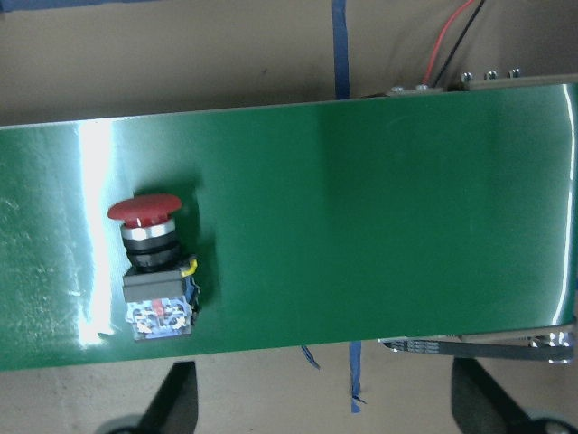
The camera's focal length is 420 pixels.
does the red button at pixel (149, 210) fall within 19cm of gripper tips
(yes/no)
Yes.

